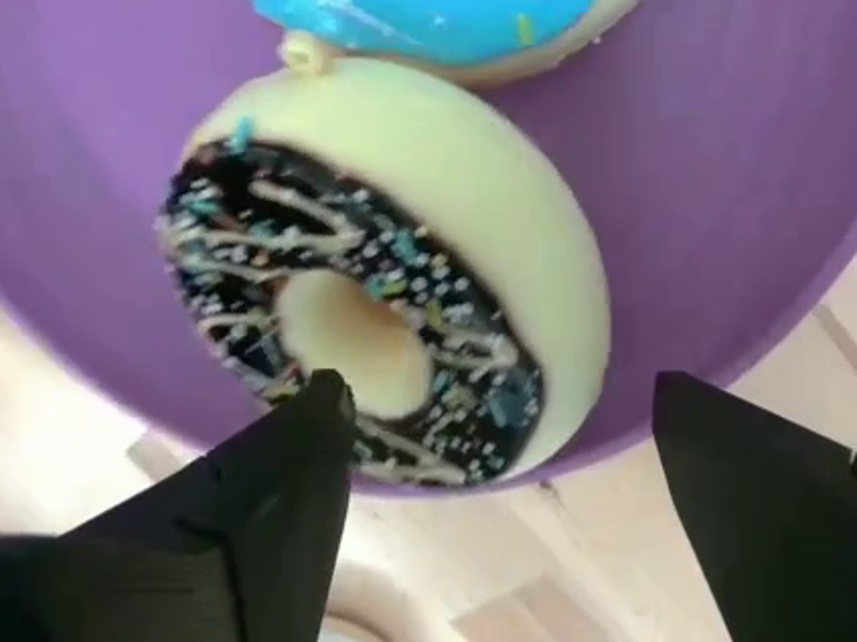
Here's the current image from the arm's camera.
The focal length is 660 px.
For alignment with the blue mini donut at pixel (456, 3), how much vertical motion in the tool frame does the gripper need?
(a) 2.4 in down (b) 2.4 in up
b

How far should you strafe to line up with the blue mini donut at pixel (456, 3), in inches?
0.4 in left.

